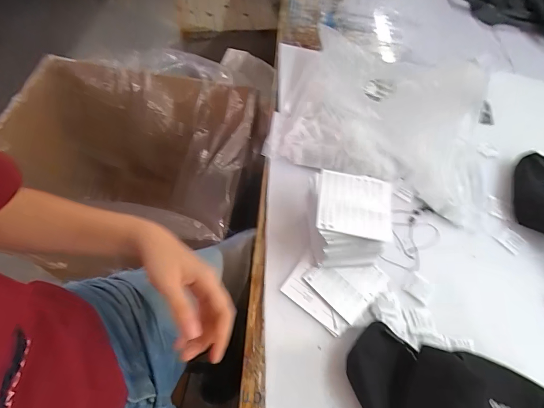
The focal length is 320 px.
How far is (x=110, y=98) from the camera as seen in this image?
3.088 ft

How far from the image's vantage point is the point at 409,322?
44.5 centimetres

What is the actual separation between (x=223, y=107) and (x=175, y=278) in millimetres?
731

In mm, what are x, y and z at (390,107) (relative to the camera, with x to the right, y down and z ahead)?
(200, -164, 540)

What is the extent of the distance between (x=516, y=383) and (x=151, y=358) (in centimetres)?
45.9

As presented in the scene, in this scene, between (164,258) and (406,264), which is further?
(406,264)

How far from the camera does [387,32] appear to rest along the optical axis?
93.5 cm

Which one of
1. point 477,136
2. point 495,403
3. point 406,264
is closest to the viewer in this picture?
point 495,403

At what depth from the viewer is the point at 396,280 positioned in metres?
0.49

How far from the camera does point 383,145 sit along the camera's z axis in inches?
22.14

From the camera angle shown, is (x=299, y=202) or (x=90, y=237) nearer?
(x=90, y=237)

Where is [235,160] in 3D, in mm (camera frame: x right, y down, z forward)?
(-89, -108, 783)

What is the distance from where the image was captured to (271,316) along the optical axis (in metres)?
0.44

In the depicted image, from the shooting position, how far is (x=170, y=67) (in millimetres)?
986

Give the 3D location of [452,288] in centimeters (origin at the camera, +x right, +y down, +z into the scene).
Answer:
(27.9, 13.1, 49.5)

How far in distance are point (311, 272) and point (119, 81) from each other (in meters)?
0.81

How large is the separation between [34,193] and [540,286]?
735 mm

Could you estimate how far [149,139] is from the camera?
39.73 inches

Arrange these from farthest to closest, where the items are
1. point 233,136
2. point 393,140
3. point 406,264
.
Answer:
point 233,136
point 393,140
point 406,264

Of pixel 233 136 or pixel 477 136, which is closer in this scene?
pixel 477 136

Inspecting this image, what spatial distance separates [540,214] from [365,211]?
327 millimetres

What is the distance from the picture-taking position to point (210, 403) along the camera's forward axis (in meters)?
0.97

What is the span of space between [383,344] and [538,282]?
0.31 metres
